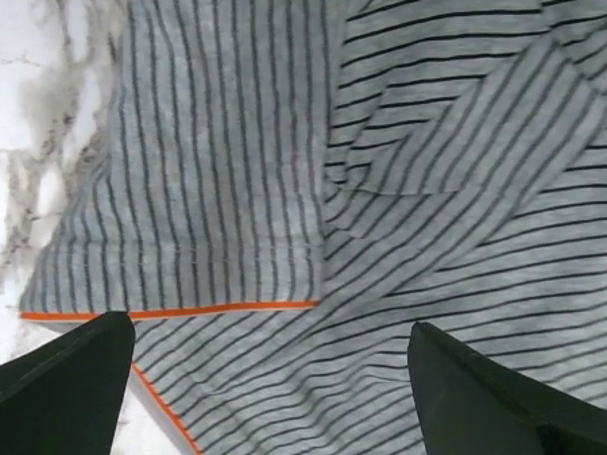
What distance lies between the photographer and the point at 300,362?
0.223 m

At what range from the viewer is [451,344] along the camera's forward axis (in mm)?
118

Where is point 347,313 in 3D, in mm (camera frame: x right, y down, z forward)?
(18, 35, 213)

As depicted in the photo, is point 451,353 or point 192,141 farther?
point 192,141

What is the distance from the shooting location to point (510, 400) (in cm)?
8.6

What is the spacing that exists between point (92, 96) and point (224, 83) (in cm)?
5.3

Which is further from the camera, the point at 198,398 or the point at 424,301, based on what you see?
the point at 198,398

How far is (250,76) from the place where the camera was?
0.632ft

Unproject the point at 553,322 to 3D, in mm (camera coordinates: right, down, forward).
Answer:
(95, 36, 202)

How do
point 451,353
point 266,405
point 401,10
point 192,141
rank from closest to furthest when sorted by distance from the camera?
point 451,353 → point 401,10 → point 192,141 → point 266,405

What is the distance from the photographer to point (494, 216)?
0.636ft

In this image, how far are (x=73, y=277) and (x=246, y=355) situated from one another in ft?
0.260

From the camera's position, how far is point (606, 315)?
0.198 meters

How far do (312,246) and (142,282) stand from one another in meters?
0.070

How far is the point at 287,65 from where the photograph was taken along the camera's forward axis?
19.0 cm

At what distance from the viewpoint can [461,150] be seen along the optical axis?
0.620 feet

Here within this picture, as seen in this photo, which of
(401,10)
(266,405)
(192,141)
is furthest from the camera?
(266,405)

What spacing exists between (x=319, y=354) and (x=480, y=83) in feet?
0.395

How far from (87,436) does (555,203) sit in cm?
16.6

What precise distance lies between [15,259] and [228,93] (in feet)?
0.408

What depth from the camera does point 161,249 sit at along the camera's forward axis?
0.209 meters

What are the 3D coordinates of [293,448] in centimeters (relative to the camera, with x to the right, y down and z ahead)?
(-0.5, 10.2, 23.6)

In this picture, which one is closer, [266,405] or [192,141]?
[192,141]
